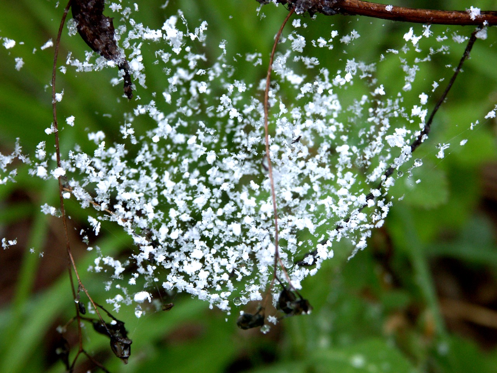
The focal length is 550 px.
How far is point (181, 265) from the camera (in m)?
0.14
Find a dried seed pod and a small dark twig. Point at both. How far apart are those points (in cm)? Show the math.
Dried seed pod: pixel (292, 303), depth ≈ 12.8 cm
Small dark twig: pixel (414, 143), depth ≈ 14.3 cm
Offset in the image plane ≈ 5.1 cm
Depth offset = 14.3 − 12.8 = 1.5 cm
Distance = √(offset in the image plane² + depth offset²) = √(5.1² + 1.5²) = 5.3 cm
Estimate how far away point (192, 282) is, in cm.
14.0
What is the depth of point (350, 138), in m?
0.16
